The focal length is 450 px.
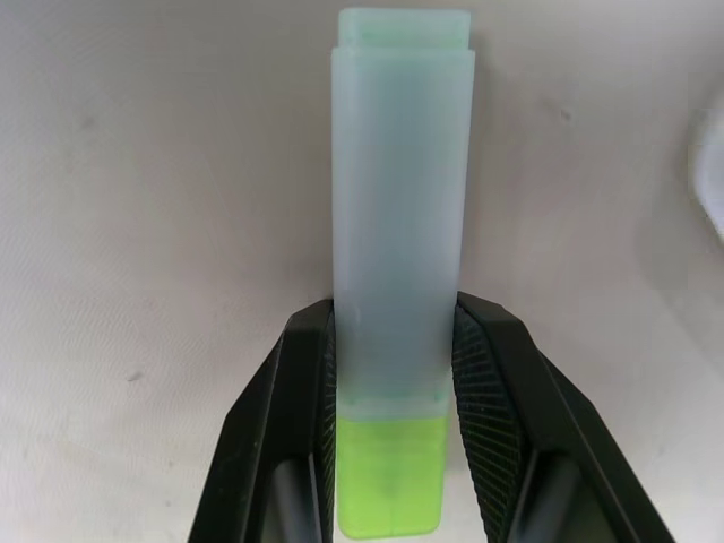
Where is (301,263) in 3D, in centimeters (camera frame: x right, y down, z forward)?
(-1.2, -0.2, 9.6)

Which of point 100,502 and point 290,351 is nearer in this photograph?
point 290,351

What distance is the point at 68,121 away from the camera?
0.269 ft

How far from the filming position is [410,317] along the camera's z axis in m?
0.083

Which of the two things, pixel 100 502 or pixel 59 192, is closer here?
pixel 59 192

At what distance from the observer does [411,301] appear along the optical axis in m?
0.082

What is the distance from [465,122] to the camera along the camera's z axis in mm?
74

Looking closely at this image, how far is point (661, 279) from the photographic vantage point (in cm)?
10.3

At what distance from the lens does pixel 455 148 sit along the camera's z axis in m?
0.074

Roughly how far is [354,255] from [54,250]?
0.062 meters

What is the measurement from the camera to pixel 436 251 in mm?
80

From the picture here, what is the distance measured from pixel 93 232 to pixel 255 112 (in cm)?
4.1

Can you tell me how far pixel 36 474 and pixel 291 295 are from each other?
0.080 m

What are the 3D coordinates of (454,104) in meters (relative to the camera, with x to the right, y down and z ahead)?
(0.016, -0.027, 0.072)

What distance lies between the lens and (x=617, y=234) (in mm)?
98

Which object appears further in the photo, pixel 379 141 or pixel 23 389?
pixel 23 389

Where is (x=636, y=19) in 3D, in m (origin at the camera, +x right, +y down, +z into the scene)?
(0.053, -0.047, 0.083)

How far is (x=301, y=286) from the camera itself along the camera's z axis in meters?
0.098

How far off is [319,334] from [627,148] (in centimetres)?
7.3

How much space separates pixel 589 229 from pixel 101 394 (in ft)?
0.382

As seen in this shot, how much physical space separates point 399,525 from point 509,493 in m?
0.045
